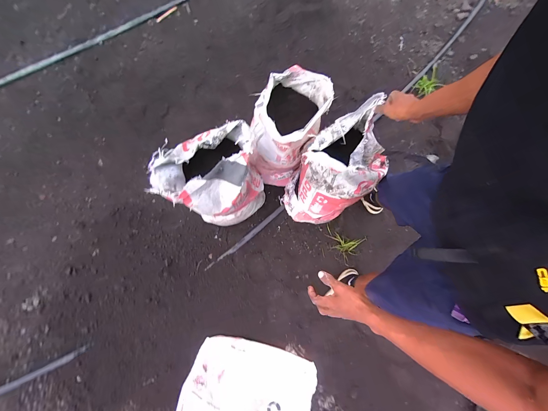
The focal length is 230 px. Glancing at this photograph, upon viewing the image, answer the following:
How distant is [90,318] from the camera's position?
121.1 centimetres

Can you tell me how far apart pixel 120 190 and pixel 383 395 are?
180.1cm

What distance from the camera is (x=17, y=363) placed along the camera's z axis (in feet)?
3.823

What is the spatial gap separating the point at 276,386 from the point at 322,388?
0.223m

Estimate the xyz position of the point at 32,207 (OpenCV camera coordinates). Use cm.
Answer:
(-145.8, 1.3, 139.0)

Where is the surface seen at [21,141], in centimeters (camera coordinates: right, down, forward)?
(-164.1, -41.8, 149.3)

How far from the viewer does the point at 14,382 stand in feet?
3.631

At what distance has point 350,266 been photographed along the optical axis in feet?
4.139

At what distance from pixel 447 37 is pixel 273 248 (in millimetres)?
1913

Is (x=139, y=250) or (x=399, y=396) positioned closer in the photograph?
(x=399, y=396)

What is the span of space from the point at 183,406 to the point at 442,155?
75.16 inches

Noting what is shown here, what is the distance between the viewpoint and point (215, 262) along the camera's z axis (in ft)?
4.207

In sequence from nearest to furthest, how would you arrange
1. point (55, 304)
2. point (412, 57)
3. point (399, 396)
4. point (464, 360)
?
point (464, 360) < point (399, 396) < point (55, 304) < point (412, 57)

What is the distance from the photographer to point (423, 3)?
5.500 feet

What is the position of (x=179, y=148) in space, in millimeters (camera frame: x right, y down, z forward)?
(-340, -204, 829)

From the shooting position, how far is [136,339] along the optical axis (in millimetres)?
1185

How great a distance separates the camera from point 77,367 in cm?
116.6

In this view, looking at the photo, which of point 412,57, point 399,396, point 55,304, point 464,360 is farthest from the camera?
point 412,57

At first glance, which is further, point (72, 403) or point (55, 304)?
point (55, 304)

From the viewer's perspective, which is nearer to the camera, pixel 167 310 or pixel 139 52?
pixel 167 310

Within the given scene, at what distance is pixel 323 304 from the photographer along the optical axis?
0.544 metres

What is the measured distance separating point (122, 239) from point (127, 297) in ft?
1.071

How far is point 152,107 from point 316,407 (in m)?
1.976
